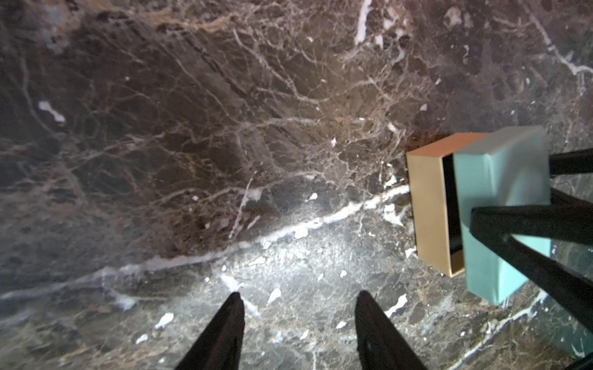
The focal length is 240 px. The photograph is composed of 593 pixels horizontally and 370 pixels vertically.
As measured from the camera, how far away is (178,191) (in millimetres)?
109

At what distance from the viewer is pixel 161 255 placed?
11.1 centimetres

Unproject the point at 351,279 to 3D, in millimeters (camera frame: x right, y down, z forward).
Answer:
(36, 57, 157)

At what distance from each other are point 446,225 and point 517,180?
0.04 meters

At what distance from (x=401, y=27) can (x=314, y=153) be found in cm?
9.0

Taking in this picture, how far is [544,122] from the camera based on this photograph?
210 millimetres

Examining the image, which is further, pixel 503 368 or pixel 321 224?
pixel 503 368

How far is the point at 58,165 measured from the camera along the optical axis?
9.1 centimetres

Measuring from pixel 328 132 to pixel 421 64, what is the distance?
79 mm

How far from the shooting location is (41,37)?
0.08 m

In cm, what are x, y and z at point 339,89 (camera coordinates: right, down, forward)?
(2.4, -5.0, 12.9)

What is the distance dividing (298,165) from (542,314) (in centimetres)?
33.9

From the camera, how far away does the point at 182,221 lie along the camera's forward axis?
0.368 feet

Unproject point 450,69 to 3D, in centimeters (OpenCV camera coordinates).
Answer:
(10.6, -7.5, 15.7)

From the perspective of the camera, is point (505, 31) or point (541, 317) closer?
point (505, 31)

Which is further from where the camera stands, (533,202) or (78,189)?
(533,202)

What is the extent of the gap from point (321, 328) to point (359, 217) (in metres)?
0.07

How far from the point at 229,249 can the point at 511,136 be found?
15.3 cm

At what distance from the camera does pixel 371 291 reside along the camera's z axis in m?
0.17

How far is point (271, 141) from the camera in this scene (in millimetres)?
121

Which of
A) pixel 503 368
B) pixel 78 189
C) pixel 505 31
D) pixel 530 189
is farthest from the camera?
pixel 503 368

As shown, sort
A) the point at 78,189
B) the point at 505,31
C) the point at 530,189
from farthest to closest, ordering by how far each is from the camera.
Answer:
the point at 505,31, the point at 530,189, the point at 78,189

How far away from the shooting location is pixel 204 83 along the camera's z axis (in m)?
0.10
